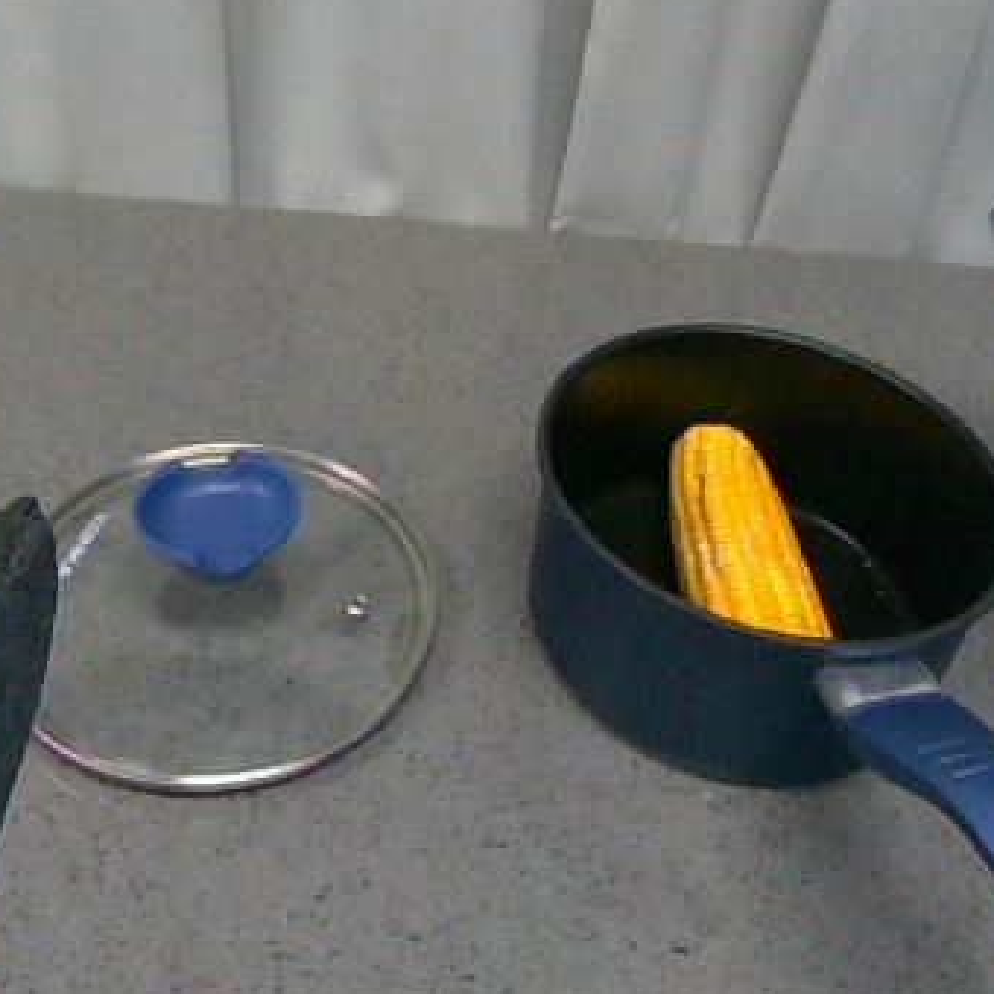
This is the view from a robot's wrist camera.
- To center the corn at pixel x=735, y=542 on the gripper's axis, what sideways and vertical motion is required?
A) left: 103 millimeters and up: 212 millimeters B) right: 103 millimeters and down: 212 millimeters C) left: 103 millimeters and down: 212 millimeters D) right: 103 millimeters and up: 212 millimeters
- B)
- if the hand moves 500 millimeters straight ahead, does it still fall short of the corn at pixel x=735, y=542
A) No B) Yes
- A)
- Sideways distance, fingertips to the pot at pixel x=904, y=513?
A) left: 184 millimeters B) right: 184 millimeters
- B)
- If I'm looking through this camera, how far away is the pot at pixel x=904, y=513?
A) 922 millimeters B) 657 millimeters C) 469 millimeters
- C)
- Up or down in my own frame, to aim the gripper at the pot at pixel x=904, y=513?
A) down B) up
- A)
